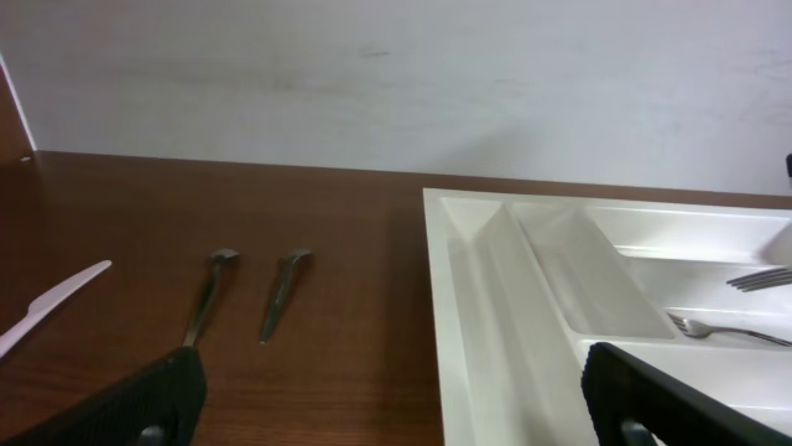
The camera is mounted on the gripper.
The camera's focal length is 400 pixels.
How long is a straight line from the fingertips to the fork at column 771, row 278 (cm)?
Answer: 40.7
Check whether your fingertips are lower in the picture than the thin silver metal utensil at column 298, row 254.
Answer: yes
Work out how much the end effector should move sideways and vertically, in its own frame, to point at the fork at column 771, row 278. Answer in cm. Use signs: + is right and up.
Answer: (32.2, -12.1)
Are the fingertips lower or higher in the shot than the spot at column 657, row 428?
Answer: higher
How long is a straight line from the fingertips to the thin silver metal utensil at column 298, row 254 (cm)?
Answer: 34.1
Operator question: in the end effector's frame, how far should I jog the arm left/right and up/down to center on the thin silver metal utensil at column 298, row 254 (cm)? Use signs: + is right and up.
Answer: (-10.3, -14.1)
